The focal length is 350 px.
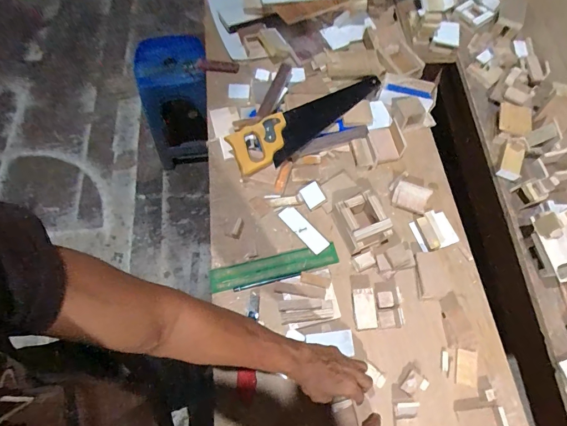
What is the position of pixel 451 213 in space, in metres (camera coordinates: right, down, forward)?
(0.362, 0.002, 0.724)

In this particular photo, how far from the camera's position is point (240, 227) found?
0.71 meters

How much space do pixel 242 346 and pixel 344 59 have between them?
72.4cm

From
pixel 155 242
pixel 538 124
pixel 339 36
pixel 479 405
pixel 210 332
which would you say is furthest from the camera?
pixel 155 242

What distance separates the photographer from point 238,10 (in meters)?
0.91

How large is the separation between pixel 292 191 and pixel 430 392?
0.47 m

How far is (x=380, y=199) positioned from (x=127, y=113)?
1.43 meters

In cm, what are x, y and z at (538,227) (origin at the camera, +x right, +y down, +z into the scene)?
(47.4, 2.7, 61.8)

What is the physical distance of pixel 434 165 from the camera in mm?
777

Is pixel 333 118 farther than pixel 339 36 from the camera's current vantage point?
No

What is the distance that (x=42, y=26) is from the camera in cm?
156.5

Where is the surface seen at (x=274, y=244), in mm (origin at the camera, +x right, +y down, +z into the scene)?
(-17, 64, 709)

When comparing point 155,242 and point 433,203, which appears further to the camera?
point 155,242

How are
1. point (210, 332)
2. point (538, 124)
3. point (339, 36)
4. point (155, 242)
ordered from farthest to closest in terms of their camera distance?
1. point (155, 242)
2. point (339, 36)
3. point (538, 124)
4. point (210, 332)

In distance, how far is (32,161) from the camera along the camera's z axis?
1.75 metres

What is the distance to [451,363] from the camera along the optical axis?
606 mm

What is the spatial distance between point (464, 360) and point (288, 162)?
1.683 feet

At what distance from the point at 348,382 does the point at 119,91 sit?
5.407 ft

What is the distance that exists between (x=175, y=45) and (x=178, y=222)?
722mm

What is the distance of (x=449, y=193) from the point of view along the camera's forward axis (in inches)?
29.46

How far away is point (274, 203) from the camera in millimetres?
742

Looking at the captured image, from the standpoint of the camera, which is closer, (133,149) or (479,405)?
(479,405)

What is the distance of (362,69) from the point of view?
855 mm
